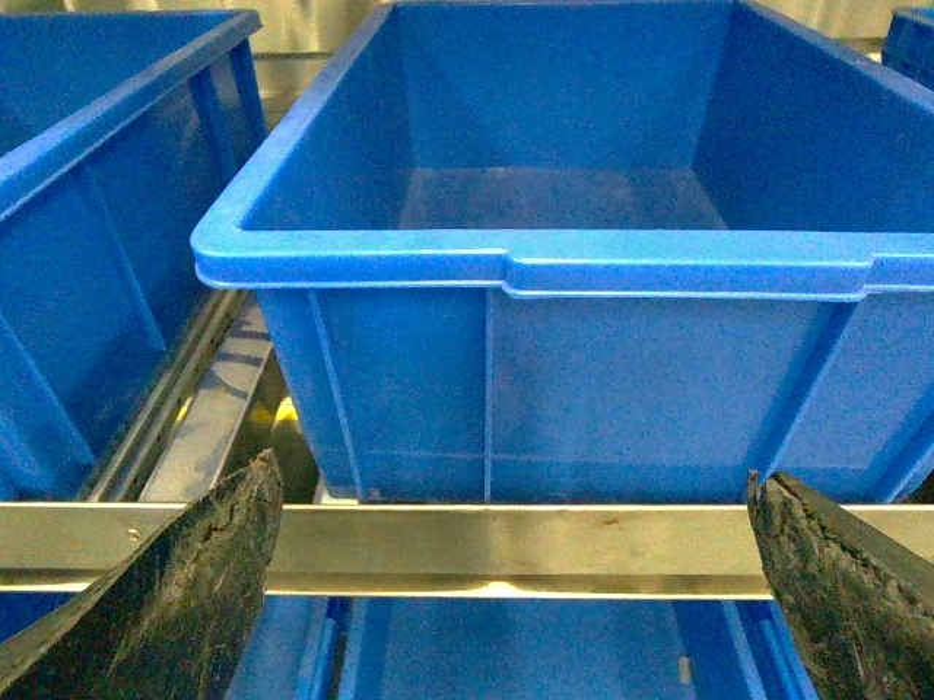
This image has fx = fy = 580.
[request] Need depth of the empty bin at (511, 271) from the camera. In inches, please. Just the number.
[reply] 7.4
